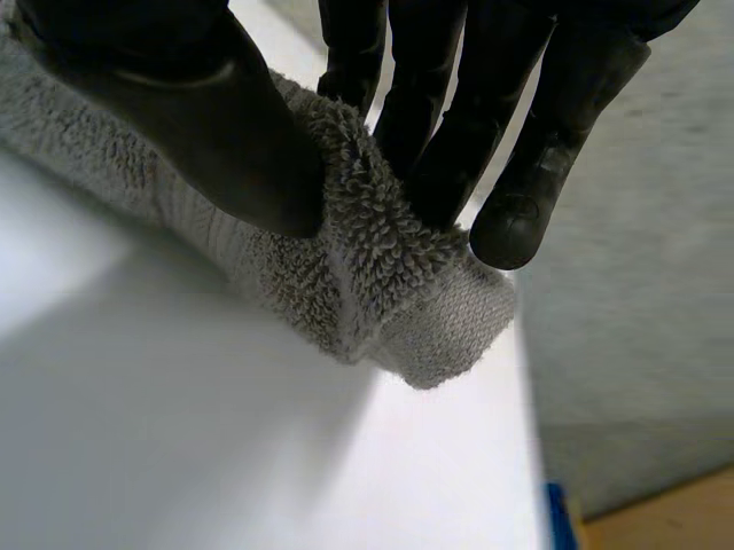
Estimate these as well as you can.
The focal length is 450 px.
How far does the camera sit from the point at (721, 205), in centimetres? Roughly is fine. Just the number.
56
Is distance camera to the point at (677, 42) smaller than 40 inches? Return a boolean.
True
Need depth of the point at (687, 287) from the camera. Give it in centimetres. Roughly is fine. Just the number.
61
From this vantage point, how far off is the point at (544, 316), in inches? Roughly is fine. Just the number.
27
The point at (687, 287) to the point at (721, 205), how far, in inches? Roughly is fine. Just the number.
5
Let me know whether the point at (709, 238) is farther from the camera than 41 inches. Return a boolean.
False
